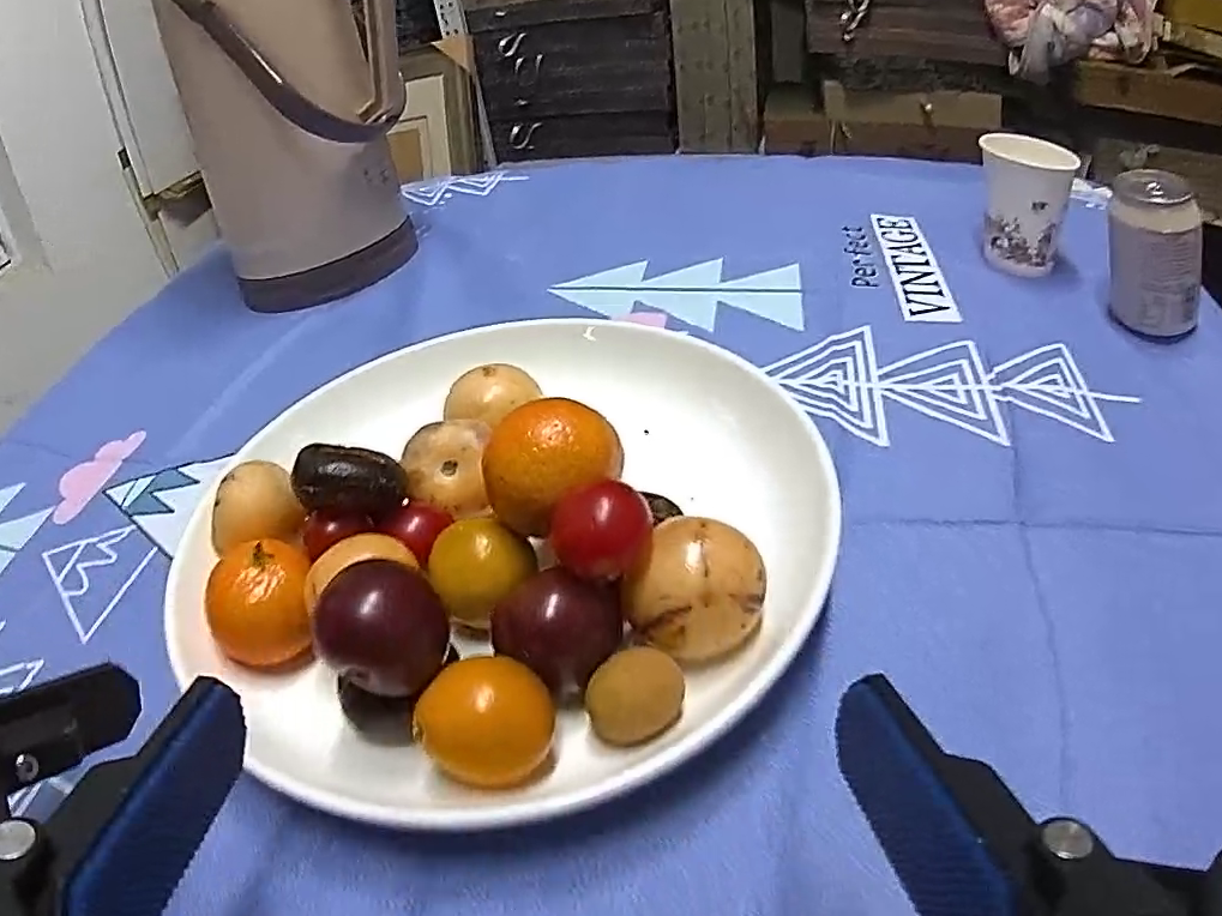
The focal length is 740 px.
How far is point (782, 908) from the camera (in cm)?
16.9
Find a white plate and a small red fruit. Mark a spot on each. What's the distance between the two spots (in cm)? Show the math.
White plate: pixel (712, 435), depth ≈ 31.1 cm
Small red fruit: pixel (599, 528), depth ≈ 21.0 cm
Offset in the image plane ≈ 6.6 cm
Depth offset = 31.1 − 21.0 = 10.1 cm
Distance = √(offset in the image plane² + depth offset²) = √(6.6² + 10.1²) = 12.1 cm
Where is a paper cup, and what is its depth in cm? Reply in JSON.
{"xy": [1025, 170], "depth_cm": 35.6}
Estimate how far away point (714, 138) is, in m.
1.33
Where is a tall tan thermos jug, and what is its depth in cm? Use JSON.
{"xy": [293, 106], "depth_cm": 43.7}
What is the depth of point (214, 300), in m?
0.60
